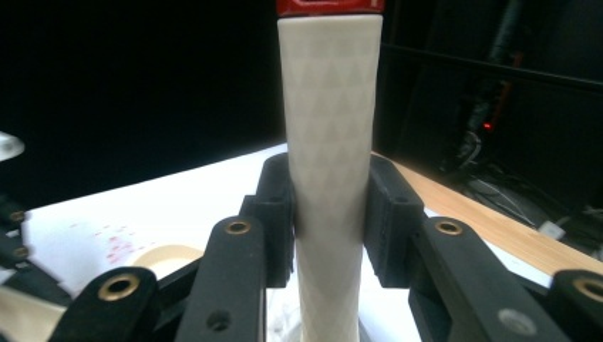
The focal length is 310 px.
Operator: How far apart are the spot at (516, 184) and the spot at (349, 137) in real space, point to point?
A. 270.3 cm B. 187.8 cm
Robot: B
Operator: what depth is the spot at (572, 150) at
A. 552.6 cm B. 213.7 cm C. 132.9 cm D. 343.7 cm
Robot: C
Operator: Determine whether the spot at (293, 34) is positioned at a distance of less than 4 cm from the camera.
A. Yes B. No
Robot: B
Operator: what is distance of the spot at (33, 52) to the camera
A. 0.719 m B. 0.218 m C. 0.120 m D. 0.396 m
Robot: A
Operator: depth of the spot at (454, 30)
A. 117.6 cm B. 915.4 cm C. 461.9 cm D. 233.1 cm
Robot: A
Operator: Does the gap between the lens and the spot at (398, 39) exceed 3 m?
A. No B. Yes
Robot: A
